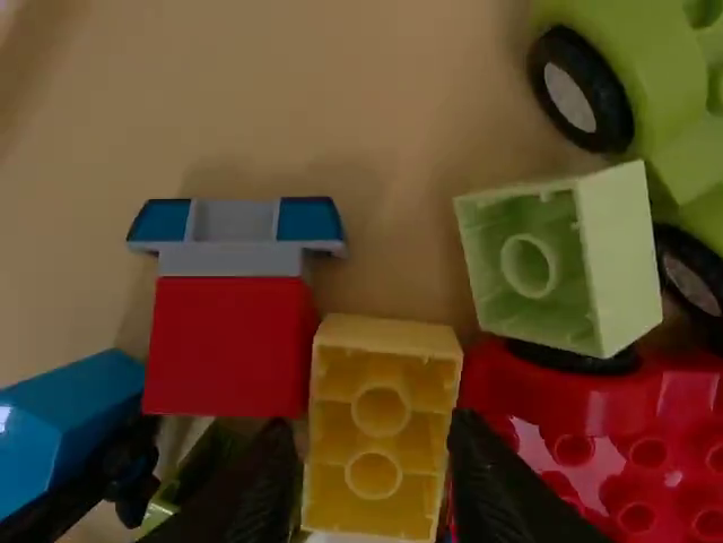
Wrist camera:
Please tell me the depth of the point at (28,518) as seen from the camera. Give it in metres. 0.084 m.
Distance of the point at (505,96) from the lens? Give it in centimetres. Estimated at 10.3 cm.
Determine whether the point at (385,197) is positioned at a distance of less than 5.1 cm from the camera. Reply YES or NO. NO
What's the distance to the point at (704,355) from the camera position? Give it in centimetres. Around 9.9 cm.
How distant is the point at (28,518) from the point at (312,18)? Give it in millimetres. Approximately 120 mm.
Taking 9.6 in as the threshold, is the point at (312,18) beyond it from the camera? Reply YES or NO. NO
